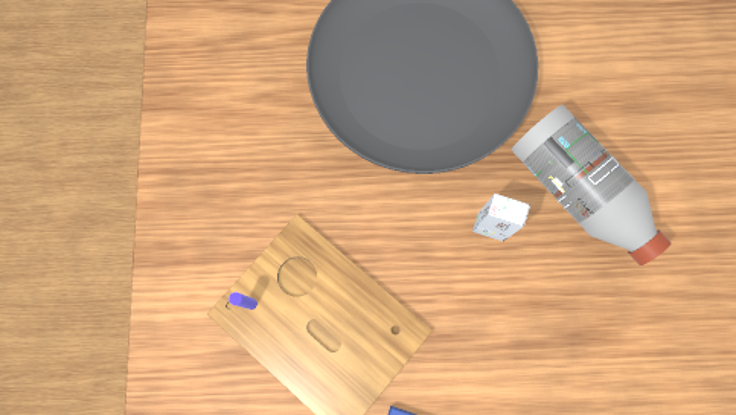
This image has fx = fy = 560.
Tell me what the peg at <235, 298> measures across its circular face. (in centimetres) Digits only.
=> 1.0
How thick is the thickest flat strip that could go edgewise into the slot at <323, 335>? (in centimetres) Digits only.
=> 1.4
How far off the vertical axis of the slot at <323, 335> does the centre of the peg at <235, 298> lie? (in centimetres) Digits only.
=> 6.6
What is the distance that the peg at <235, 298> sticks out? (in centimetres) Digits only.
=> 5.9
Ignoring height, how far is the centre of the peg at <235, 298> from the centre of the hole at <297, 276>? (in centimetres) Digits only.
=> 4.4
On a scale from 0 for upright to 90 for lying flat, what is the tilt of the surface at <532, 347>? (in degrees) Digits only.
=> 90
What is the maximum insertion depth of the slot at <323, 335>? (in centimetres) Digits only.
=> 0.7
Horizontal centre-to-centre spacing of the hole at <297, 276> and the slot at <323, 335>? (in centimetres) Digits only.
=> 5.4
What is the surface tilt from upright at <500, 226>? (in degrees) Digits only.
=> 1
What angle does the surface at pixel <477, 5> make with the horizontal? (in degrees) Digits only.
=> 27
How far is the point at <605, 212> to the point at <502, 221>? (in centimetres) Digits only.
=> 8.5
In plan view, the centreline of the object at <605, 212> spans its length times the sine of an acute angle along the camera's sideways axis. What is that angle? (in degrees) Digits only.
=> 39
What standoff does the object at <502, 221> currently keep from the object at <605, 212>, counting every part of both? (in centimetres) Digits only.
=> 3.8
